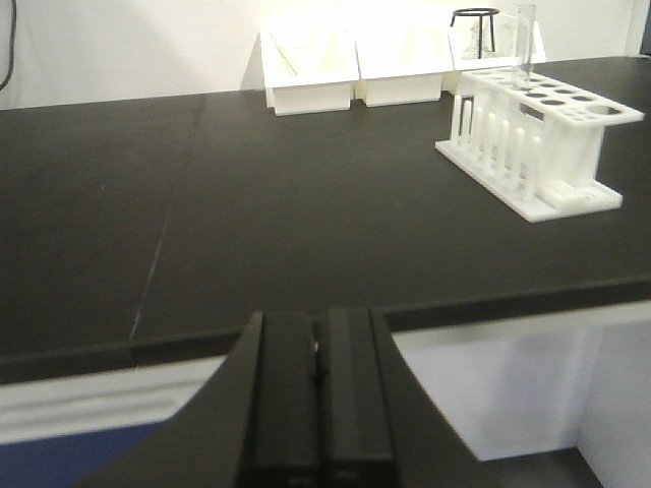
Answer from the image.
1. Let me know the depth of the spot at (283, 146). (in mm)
726 mm
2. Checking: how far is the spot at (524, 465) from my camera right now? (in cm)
109 cm
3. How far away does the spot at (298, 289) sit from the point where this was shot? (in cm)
42 cm
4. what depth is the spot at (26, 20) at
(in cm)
94 cm
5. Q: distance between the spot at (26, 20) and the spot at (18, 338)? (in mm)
785 mm
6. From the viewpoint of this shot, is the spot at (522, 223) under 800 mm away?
yes
